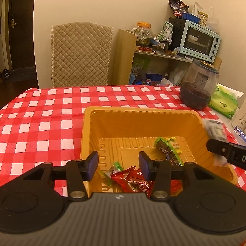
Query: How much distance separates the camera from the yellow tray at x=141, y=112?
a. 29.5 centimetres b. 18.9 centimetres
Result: a
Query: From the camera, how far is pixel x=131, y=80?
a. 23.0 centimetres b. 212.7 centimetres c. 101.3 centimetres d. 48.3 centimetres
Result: c
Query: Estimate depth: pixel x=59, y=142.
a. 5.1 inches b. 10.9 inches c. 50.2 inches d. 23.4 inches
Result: b
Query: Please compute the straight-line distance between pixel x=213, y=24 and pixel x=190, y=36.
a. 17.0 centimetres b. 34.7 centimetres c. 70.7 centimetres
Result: b
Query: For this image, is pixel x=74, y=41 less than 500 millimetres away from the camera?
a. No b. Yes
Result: a
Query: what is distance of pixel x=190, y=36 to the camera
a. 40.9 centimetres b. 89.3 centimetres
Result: b
